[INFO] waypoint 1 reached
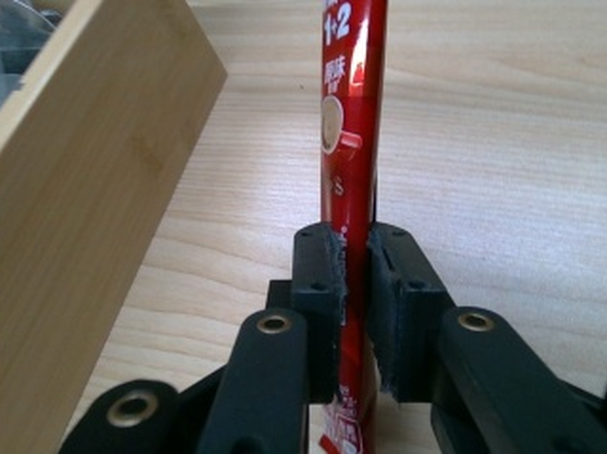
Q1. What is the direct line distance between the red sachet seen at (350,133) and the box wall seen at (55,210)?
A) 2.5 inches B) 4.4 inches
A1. B

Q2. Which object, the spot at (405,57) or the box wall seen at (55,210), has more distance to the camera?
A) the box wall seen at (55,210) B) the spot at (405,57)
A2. B

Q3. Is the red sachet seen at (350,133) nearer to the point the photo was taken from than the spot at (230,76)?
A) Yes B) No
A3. A

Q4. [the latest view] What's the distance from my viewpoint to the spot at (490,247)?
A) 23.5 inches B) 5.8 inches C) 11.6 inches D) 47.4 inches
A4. B

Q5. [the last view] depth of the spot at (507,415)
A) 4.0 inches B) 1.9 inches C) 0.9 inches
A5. B

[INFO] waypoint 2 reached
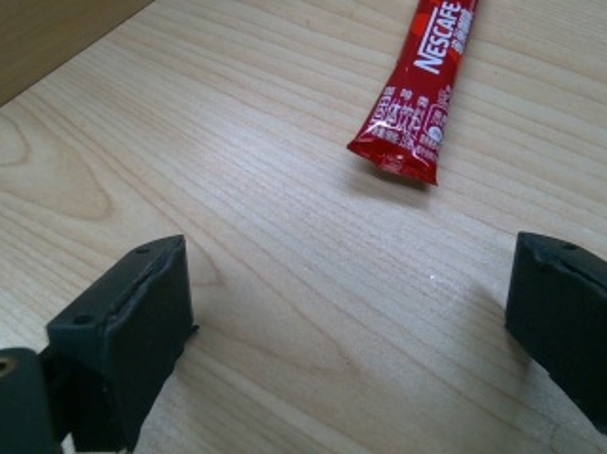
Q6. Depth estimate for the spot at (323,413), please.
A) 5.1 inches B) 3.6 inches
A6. B

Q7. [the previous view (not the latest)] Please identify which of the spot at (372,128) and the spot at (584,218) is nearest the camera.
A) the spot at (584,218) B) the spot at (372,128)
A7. B

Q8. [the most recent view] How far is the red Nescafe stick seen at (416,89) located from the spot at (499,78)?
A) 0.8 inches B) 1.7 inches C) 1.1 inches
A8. B

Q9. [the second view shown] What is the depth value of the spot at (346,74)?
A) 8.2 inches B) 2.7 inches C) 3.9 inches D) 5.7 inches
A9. D

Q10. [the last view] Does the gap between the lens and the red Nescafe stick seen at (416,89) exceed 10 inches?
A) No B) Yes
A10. A

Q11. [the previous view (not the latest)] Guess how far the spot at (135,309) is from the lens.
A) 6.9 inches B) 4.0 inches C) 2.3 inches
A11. A

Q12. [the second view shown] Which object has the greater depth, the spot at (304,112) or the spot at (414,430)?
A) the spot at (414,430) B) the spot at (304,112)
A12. B

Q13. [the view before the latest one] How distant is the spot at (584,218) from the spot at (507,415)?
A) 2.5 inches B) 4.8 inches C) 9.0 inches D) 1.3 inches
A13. B

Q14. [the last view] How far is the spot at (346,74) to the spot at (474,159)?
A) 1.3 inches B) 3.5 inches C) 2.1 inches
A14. C

